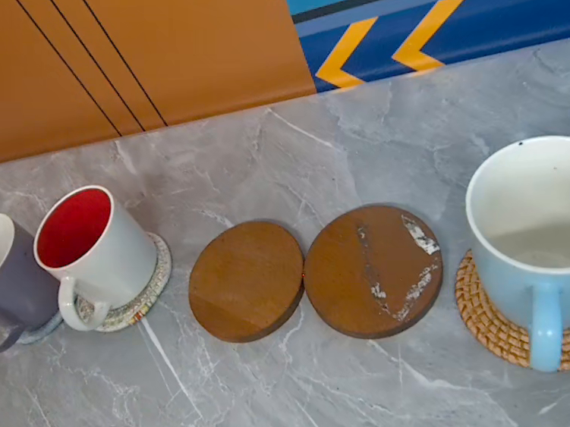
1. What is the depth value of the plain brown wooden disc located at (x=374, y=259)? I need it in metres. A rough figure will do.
about 0.41 m
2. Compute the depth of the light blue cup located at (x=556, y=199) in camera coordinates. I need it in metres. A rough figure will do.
about 0.31 m
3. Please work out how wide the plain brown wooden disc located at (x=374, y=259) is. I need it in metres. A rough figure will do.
about 0.11 m
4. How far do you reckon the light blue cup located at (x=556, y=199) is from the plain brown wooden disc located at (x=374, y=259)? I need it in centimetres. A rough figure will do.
about 14 cm
